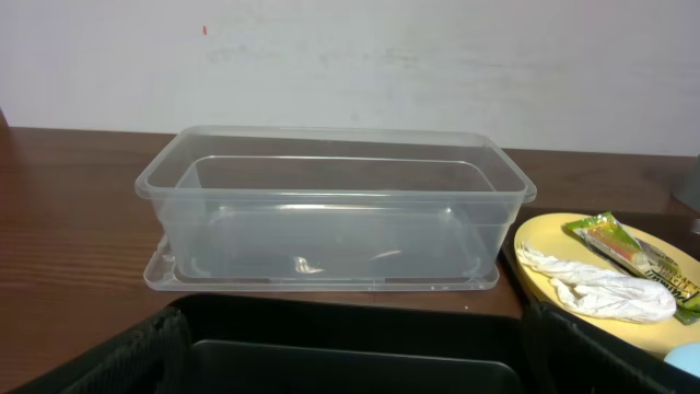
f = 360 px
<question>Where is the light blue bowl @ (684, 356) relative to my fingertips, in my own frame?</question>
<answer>21.3 cm right, then 11.9 cm down, then 8.9 cm forward</answer>
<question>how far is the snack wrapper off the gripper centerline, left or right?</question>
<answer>29.0 cm right</answer>
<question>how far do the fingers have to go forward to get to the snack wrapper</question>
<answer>around 22.5 cm</answer>
